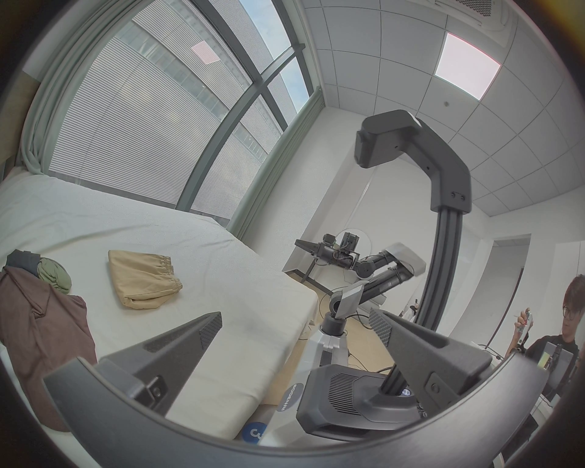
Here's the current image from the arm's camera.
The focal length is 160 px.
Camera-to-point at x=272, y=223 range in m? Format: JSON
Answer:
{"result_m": 2.31}
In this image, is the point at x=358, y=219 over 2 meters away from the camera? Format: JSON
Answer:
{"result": true}
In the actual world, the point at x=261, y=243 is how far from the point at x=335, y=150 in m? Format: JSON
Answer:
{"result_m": 1.79}
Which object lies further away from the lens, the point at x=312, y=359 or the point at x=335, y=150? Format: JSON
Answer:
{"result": "point at x=335, y=150"}
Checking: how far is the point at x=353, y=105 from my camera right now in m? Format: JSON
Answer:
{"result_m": 1.94}
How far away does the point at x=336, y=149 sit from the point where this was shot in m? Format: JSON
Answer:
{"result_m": 2.15}
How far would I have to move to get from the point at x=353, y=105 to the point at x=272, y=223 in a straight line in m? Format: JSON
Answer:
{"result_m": 2.26}
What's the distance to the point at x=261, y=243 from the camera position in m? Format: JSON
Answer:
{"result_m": 2.33}
